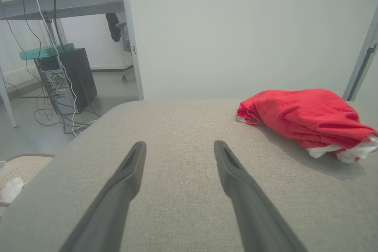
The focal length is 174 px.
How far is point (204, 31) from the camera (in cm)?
71.7
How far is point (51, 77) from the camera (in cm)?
123.0
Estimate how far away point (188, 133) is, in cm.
36.0
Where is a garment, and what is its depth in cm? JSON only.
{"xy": [309, 117], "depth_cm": 24.6}
